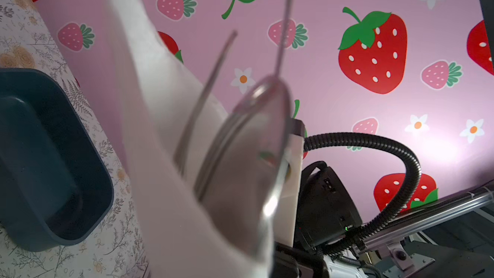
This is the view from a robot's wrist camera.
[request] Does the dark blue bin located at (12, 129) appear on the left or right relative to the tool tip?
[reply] left
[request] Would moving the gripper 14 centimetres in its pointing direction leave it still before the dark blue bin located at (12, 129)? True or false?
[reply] true
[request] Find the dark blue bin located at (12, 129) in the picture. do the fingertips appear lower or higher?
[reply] lower
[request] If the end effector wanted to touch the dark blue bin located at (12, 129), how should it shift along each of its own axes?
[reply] left by 32.1 centimetres; down by 9.6 centimetres; forward by 28.5 centimetres
